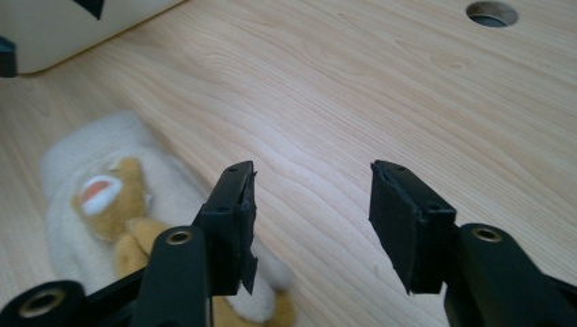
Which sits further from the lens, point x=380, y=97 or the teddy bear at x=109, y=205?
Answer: point x=380, y=97
